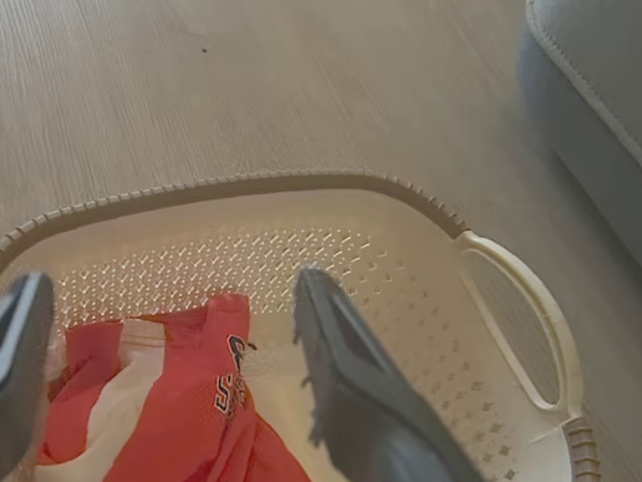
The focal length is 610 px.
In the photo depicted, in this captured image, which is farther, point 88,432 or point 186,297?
point 186,297

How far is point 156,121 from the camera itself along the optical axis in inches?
22.33

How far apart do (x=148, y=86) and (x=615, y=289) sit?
1.593 feet

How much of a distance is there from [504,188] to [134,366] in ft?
1.415

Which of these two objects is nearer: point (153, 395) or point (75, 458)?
point (75, 458)

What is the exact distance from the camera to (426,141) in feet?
2.179

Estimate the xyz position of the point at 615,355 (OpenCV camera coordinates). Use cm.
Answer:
(24.9, 9.8, 58.7)

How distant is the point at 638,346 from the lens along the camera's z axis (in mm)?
602

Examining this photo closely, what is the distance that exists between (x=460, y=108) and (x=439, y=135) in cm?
5.5

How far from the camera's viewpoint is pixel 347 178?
14.97 inches

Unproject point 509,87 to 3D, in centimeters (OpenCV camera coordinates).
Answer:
(21.3, -17.8, 75.5)

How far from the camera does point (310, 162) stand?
0.591 meters

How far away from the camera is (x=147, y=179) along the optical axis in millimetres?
525

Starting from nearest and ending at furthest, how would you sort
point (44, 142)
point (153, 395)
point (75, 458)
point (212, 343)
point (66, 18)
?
point (75, 458) → point (153, 395) → point (212, 343) → point (44, 142) → point (66, 18)

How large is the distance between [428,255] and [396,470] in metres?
0.332

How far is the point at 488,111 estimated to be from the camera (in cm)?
72.1

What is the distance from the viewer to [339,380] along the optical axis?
8.5 centimetres
